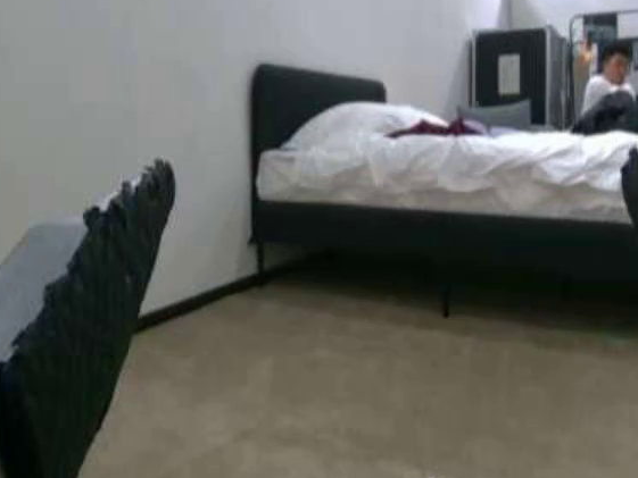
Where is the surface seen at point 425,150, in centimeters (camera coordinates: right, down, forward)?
(44.7, -28.0, 227.8)

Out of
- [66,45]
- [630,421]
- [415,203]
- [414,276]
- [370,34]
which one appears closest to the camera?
[630,421]

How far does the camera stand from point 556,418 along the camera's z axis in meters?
1.454

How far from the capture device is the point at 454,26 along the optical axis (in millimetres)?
5125

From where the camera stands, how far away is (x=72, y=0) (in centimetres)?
186.6

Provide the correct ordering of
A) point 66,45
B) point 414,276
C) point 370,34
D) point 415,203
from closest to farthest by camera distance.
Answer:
point 66,45 < point 415,203 < point 414,276 < point 370,34

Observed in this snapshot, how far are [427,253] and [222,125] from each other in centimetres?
100.7

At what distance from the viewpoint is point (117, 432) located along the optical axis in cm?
147.8

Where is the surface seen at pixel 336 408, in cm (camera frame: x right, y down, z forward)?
(5.1, 34.5, 156.0)

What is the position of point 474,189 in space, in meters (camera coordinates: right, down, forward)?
(0.619, -0.151, 2.160)

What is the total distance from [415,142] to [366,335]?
2.199 ft

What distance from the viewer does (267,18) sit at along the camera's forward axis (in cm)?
275.6

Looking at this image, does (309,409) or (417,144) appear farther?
(417,144)

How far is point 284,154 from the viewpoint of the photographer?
269.7 cm

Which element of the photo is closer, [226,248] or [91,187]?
[91,187]

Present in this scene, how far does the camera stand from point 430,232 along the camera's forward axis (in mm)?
2277

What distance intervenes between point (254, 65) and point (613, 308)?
5.941 ft

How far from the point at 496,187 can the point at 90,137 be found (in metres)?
1.491

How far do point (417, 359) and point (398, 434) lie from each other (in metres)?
0.462

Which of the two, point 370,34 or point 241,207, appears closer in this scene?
point 241,207

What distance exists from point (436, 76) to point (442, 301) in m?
2.821

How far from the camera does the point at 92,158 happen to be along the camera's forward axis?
6.457ft

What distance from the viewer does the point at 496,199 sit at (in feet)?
6.986
